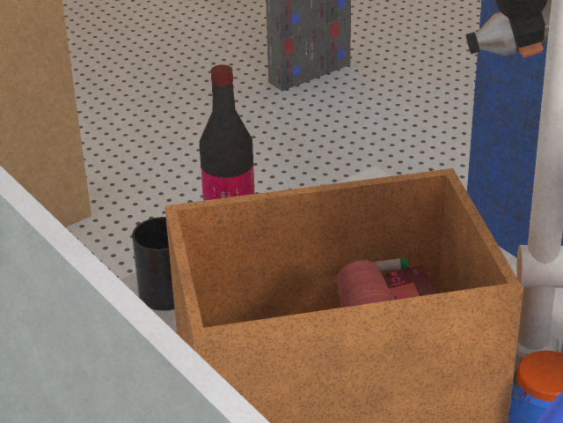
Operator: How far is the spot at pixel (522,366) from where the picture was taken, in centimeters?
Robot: 147 cm.
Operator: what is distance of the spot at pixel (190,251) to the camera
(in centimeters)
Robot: 158 cm.
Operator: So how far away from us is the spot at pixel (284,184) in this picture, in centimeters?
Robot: 319 cm.
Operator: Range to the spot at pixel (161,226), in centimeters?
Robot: 173 cm.
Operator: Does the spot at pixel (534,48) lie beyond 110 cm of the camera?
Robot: Yep.
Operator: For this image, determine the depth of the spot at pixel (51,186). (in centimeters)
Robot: 297 cm.
